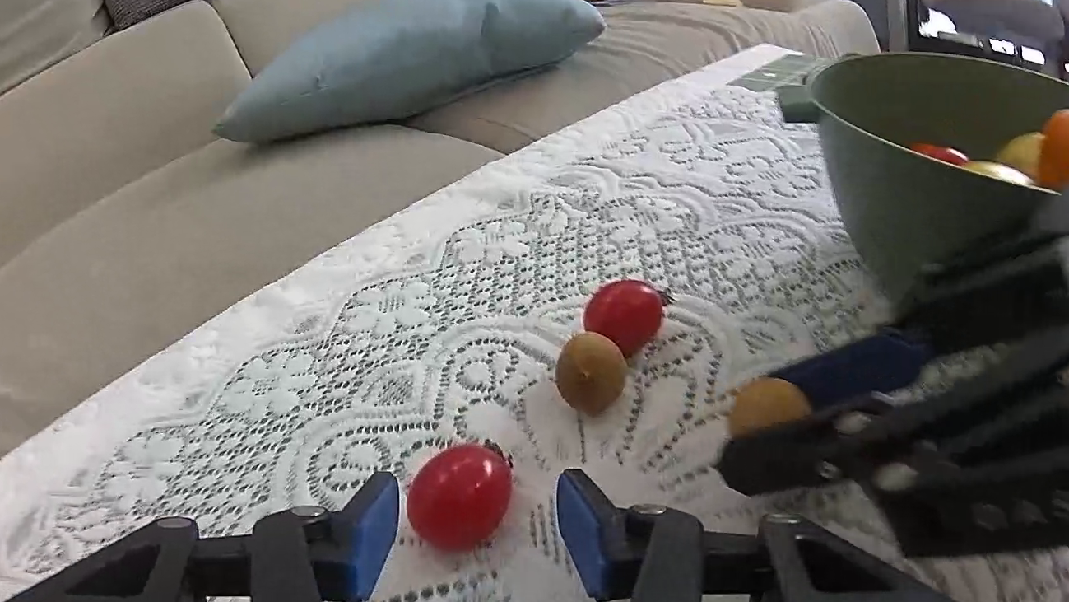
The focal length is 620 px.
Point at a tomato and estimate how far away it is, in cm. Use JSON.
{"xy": [461, 488], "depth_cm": 17.8}
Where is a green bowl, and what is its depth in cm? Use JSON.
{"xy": [908, 210], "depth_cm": 17.2}
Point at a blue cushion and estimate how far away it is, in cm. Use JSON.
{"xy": [401, 53], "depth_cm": 61.1}
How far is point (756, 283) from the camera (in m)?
0.258
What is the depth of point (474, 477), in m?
0.181
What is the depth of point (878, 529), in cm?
14.7
